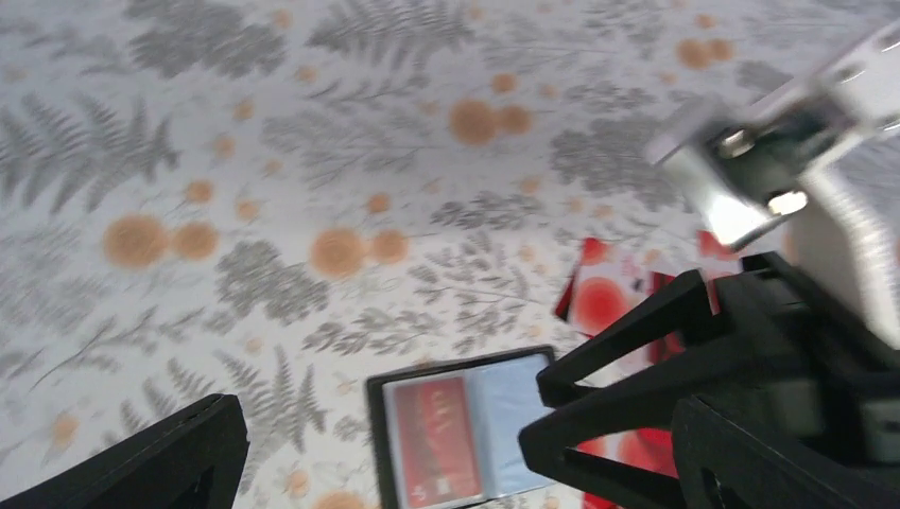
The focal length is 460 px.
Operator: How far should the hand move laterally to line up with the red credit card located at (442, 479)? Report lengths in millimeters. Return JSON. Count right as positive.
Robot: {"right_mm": -11}
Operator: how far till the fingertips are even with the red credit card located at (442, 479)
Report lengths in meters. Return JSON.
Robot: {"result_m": 0.162}
